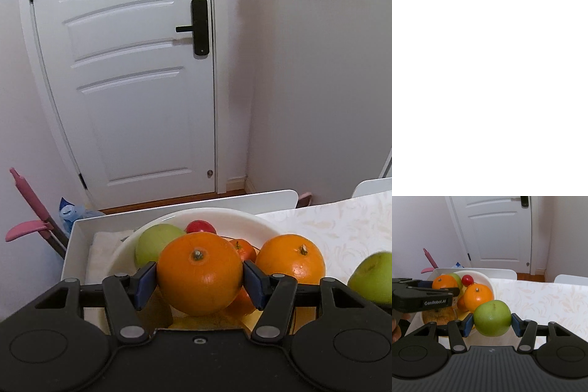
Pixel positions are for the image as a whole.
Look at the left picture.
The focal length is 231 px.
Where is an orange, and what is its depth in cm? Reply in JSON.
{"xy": [199, 272], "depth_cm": 12.1}
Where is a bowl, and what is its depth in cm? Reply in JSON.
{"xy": [234, 217], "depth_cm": 24.1}
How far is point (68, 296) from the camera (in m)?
0.08
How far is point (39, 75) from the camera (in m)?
0.69
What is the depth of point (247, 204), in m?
0.26
